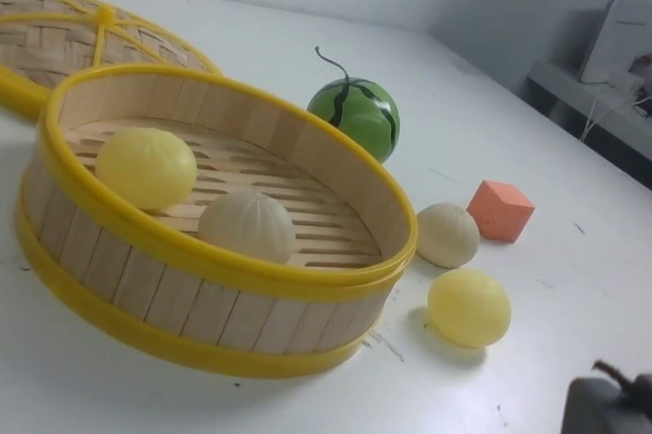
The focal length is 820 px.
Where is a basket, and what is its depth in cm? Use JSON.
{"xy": [228, 314], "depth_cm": 39.5}
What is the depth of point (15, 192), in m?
0.473
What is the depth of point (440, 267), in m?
0.603
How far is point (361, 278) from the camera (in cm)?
41.5
